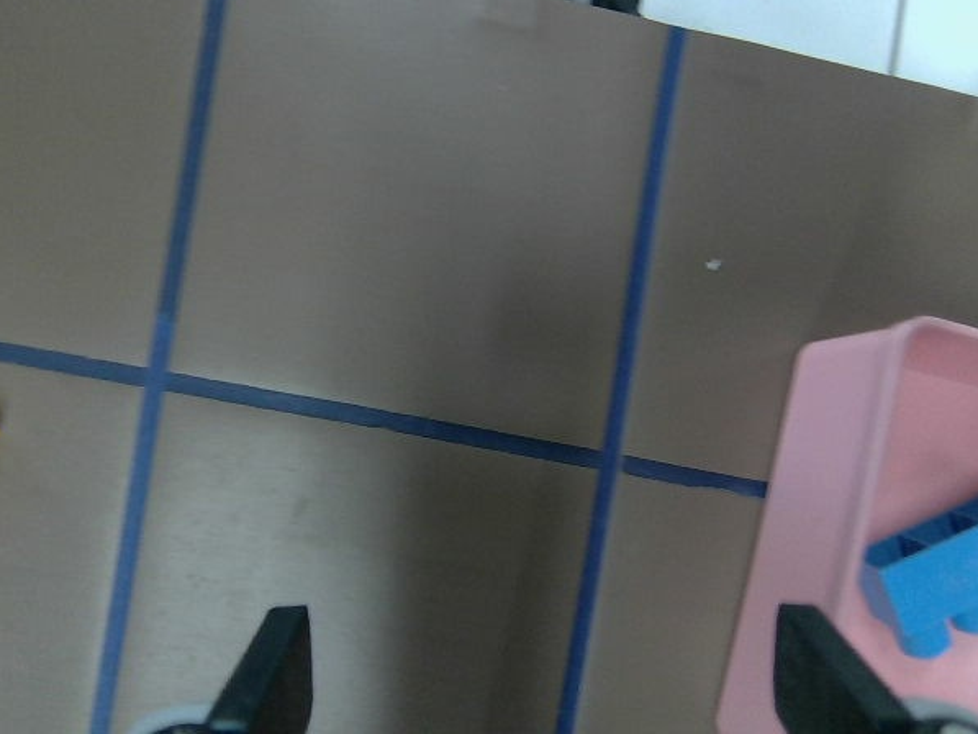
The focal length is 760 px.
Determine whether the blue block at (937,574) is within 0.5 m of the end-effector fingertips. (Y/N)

Y.

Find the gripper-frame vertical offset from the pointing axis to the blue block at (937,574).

0.085 m down.

